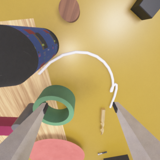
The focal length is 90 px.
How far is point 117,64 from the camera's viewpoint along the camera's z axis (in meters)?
0.220

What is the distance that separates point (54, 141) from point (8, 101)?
0.221m

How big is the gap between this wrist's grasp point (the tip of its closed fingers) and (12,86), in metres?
0.211

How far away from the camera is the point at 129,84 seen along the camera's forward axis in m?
0.244

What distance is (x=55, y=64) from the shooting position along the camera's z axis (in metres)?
0.226

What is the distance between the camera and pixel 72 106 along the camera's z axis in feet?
0.736

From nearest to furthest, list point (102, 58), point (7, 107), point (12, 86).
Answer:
point (102, 58) → point (12, 86) → point (7, 107)

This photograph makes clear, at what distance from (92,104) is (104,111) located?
0.134 feet

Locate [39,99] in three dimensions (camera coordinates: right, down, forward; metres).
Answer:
(-0.090, 0.044, 0.214)

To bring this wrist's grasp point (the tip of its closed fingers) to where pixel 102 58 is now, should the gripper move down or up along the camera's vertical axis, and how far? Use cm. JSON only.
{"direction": "up", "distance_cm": 9.0}

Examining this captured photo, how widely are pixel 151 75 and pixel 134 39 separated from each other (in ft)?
0.354

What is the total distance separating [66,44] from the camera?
0.203 metres

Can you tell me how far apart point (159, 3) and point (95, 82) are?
0.183 metres

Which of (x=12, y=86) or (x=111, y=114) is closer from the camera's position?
(x=12, y=86)

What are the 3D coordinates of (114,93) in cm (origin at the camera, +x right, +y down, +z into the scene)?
(9.5, 3.7, 25.2)

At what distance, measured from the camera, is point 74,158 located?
1.342 feet

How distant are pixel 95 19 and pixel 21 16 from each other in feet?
0.467

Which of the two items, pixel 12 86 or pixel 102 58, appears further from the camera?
pixel 12 86

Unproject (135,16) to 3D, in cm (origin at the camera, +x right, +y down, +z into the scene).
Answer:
(10.6, -12.2, 17.5)

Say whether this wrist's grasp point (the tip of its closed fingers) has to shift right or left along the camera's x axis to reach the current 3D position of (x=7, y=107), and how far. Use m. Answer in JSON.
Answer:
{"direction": "left", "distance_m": 0.223}

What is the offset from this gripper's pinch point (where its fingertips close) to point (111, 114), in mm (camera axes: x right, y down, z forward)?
(102, 71, 141)

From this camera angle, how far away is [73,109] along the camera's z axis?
0.226 metres

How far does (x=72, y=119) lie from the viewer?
312 millimetres

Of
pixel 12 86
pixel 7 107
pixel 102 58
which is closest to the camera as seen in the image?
pixel 102 58

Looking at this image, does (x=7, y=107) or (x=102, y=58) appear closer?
(x=102, y=58)

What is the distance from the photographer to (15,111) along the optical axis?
0.300 m

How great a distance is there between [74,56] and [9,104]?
24.8 cm
